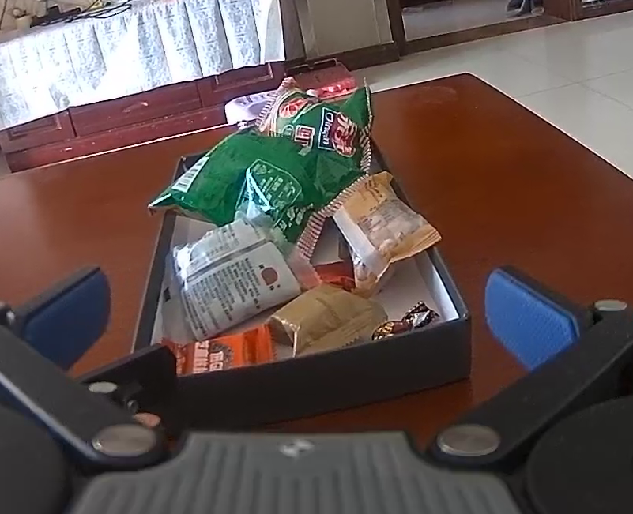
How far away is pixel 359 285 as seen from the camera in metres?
0.354

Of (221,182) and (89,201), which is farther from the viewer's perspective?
(89,201)

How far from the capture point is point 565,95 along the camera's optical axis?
1764 millimetres

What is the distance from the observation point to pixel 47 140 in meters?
2.061

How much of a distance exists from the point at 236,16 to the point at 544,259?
181.1 centimetres

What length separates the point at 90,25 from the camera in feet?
6.031

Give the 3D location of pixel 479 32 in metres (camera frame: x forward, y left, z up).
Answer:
(2.614, -0.810, 1.071)

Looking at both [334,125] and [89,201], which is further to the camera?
[89,201]

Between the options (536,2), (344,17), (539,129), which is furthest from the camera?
(536,2)

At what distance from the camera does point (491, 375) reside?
0.295 m

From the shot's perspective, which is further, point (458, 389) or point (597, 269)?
point (597, 269)

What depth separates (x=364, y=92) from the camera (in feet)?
1.536

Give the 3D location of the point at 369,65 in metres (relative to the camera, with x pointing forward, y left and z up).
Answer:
(2.504, -0.242, 0.857)

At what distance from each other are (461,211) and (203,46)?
1.753m

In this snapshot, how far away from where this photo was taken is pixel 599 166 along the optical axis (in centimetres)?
44.4

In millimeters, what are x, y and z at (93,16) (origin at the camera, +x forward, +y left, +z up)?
(1930, 845, 876)

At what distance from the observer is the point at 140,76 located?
1.980 m

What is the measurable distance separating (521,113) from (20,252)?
526mm

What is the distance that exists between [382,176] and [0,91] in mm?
2032

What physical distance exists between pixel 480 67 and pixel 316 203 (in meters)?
2.028

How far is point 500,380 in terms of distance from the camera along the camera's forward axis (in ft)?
0.951

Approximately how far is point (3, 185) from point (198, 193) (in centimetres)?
42.1

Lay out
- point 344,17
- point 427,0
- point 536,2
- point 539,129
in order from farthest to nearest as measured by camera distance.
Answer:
point 427,0
point 536,2
point 344,17
point 539,129
